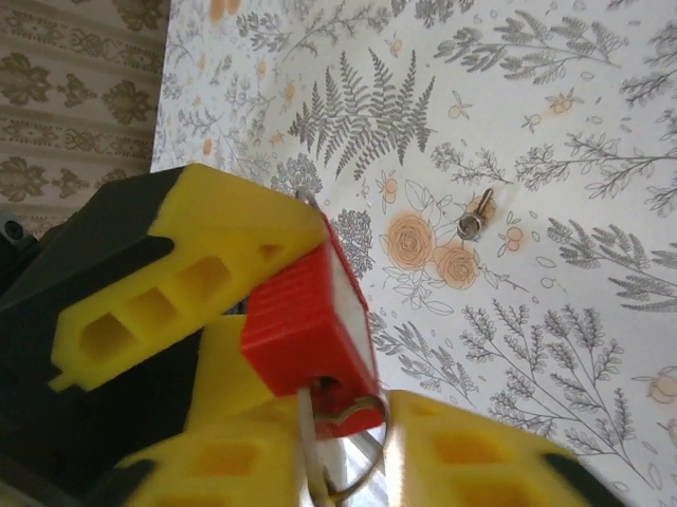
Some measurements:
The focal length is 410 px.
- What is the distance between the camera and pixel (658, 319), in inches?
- 7.5 in.
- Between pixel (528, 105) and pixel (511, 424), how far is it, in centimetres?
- 18.4 cm.
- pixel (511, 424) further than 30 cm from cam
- No.
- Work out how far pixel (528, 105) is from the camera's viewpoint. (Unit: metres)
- 0.229 m.
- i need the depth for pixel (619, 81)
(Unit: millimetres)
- 198 mm.
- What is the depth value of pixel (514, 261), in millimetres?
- 237 mm.
